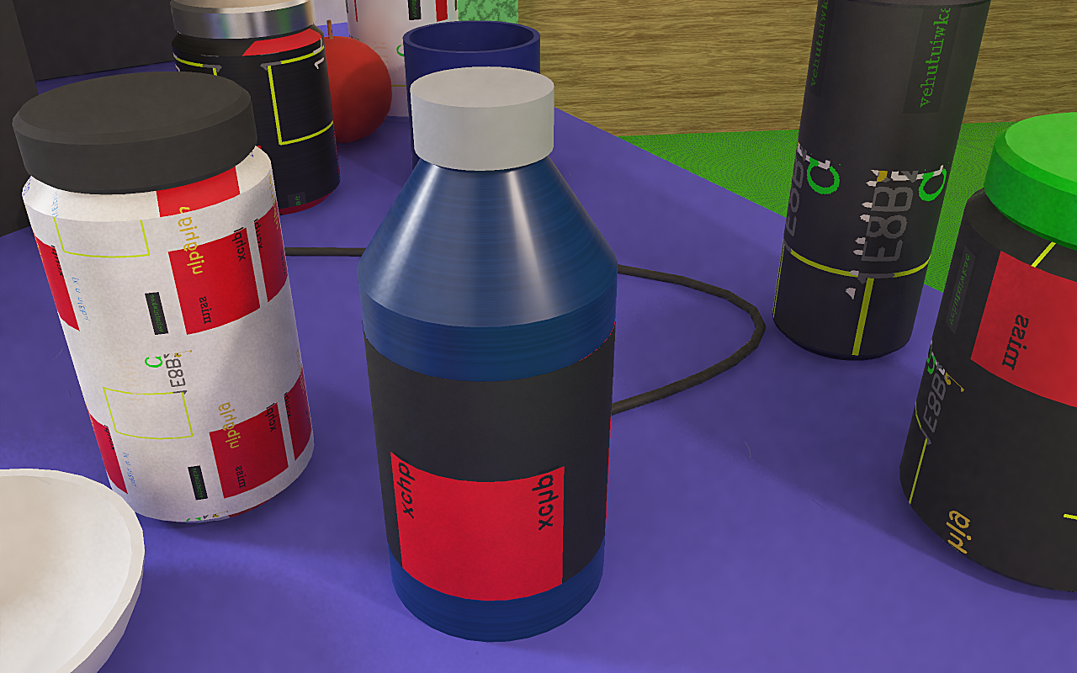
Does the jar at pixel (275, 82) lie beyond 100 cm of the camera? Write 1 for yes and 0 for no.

0

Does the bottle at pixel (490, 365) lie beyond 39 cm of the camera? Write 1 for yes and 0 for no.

0

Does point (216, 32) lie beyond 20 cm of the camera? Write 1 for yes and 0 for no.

1

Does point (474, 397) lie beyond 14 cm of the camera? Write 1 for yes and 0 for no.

1

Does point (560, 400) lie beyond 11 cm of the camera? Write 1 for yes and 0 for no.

1

